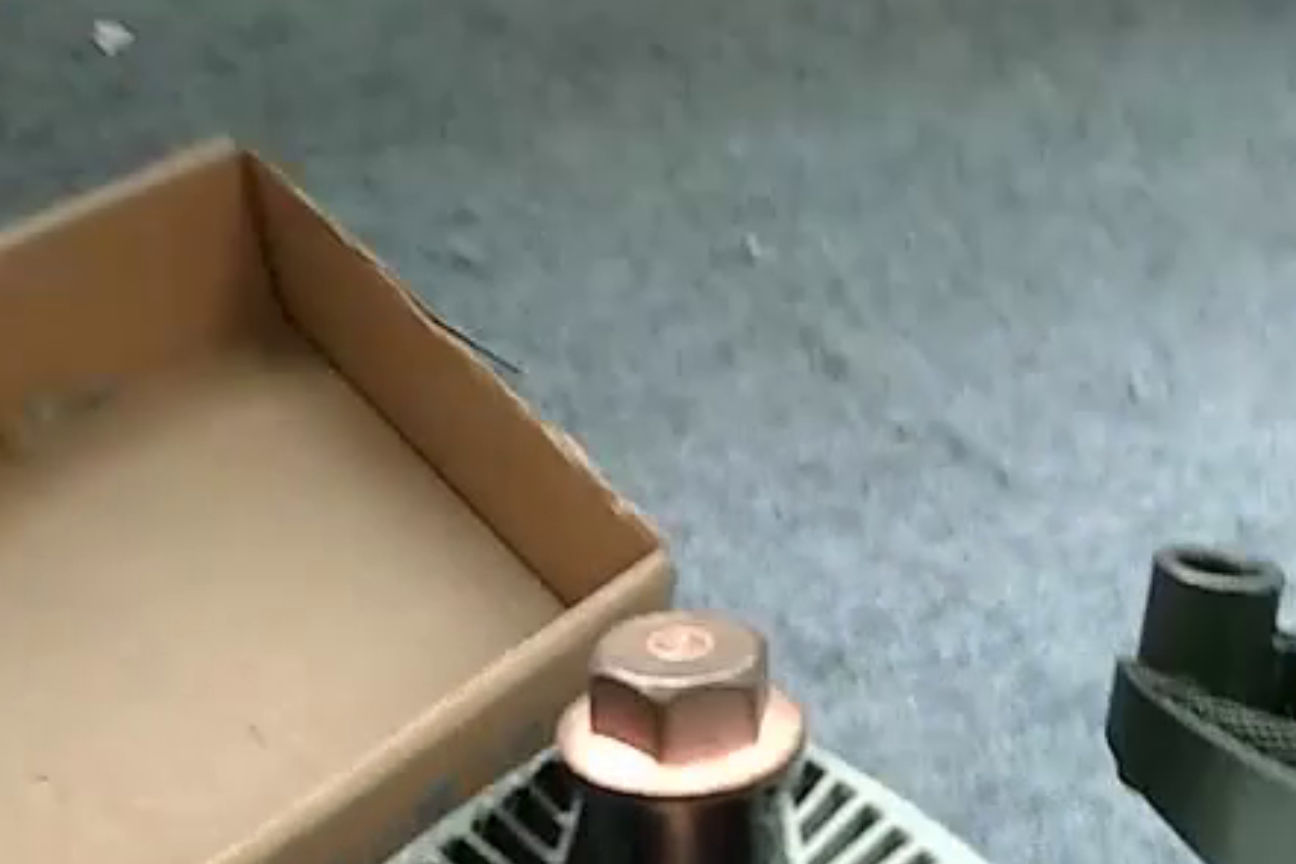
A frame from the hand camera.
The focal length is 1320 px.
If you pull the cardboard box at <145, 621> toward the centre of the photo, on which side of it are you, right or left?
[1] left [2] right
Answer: [2] right
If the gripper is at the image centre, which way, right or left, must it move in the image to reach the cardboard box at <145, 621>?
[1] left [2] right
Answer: [1] left
